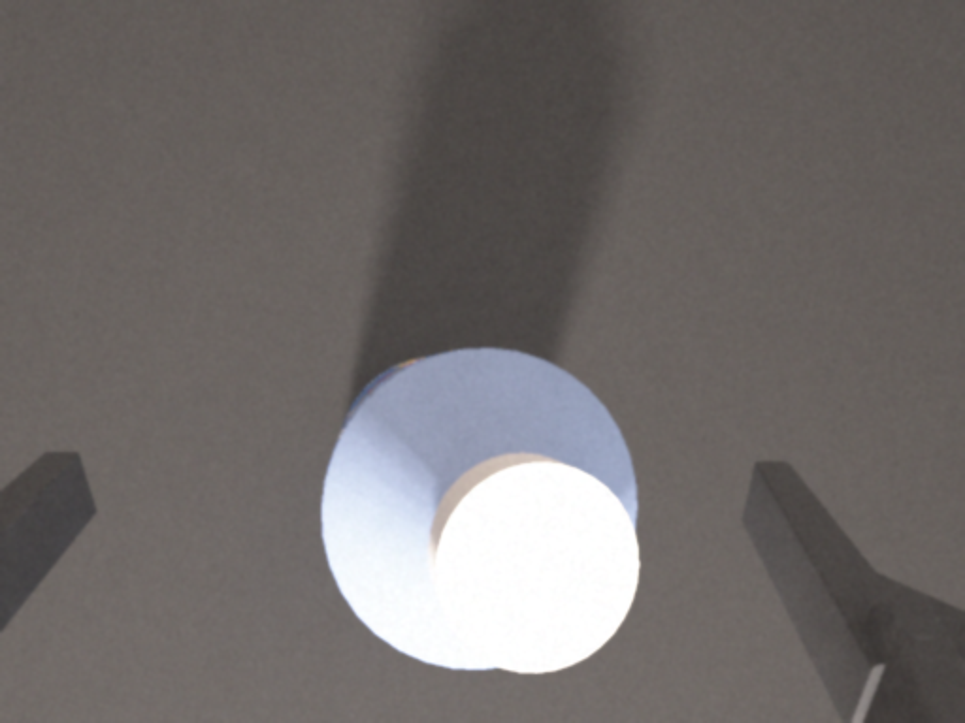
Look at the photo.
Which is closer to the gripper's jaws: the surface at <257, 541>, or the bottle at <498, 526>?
bottle at <498, 526>
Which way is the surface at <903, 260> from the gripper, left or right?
right
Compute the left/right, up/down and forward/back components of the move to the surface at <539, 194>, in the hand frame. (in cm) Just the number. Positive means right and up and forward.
(2.9, 0.9, 16.1)
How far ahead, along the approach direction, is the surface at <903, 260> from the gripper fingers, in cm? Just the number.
17.6
